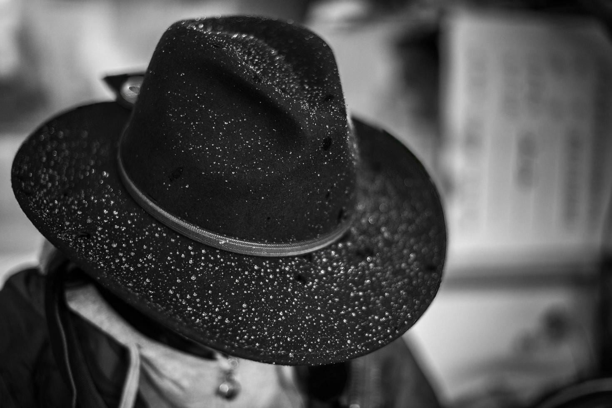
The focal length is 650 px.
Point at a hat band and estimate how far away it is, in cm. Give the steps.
Location: (225, 239)
Endpoints: (128, 191), (332, 243)
Span in pixels = √((332 - 128)² + (243 - 191)²) = 211 px
Physical span ≈ 16.2 cm
Depth = focal length · physical span / span in pixels = 650 · 16.2 / 211 = 49.9 cm
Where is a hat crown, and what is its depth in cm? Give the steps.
Location: (243, 131)
Endpoints: (157, 48), (344, 222)
Span in pixels = √((344 - 157)² + (222 - 48)²) = 255 px
Physical span ≈ 19.5 cm
Depth = focal length · physical span / span in pixels = 650 · 19.5 / 255 = 49.7 cm
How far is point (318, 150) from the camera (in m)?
0.50
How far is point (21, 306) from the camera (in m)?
0.59
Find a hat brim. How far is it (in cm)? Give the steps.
Location: (232, 282)
Endpoints: (18, 200), (434, 292)
Span in pixels = √((434 - 18)² + (292 - 200)²) = 426 px
Physical span ≈ 34.0 cm
Depth = focal length · physical span / span in pixels = 650 · 34.0 / 426 = 51.9 cm
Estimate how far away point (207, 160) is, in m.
0.48
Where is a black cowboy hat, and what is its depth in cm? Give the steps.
Location: (242, 197)
Endpoints: (49, 121), (441, 277)
Span in pixels = √((441 - 49)² + (277 - 121)²) = 422 px
Physical span ≈ 32.7 cm
Depth = focal length · physical span / span in pixels = 650 · 32.7 / 422 = 50.4 cm
